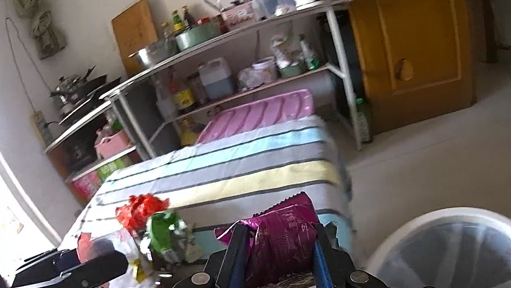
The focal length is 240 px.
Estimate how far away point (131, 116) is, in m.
0.99
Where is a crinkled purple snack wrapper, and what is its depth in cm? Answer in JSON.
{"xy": [281, 241], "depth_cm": 10.5}
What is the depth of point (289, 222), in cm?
11.2
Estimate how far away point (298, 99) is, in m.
1.08
